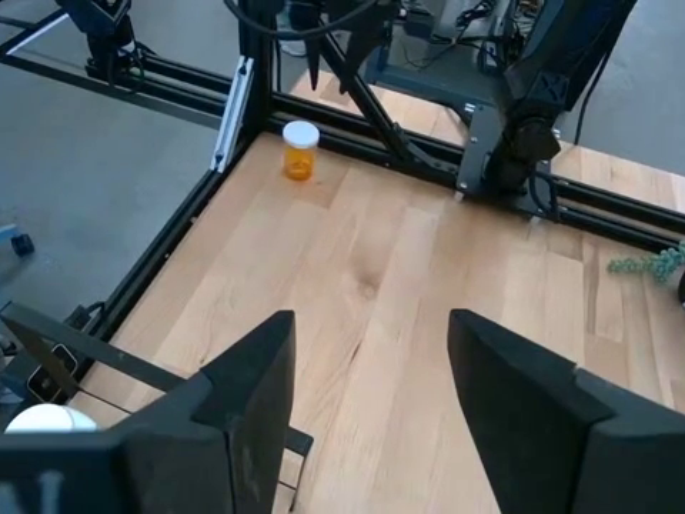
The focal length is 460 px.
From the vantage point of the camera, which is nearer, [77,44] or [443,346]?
[443,346]

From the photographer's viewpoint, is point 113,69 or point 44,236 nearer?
point 113,69

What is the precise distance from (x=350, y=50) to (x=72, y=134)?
1.716m

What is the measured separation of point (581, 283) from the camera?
0.580m

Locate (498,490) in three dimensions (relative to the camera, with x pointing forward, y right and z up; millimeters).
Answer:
(86, 29, -43)

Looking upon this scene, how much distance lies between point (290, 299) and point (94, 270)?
3.824ft

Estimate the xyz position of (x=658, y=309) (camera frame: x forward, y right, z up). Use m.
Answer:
(0.570, 0.387, -0.064)

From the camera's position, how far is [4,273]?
4.561 ft

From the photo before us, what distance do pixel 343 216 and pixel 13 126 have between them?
183.0 centimetres

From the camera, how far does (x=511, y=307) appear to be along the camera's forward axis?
544 mm

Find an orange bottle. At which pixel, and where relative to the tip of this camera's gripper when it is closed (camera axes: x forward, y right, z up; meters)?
[298, 150], offset (0.481, -0.064, 0.153)

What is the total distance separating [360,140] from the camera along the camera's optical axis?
2.224 ft

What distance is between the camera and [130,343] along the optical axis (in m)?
0.461

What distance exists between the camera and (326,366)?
1.548ft

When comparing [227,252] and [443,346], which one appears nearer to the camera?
[443,346]

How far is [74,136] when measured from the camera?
1804mm

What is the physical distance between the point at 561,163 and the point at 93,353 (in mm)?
689

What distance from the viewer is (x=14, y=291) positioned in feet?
4.443
